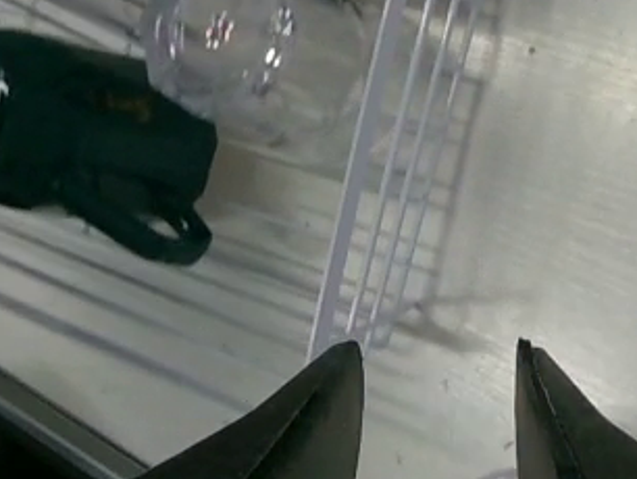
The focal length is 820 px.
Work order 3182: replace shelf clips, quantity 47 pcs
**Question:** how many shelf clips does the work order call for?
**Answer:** The work order calls for 47 pcs.

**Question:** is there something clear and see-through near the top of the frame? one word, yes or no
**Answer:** Yes

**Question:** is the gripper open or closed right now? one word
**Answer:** Open

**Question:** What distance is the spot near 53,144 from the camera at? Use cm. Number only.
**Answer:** 35.5

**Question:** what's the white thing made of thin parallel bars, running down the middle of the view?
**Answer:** a wire rack

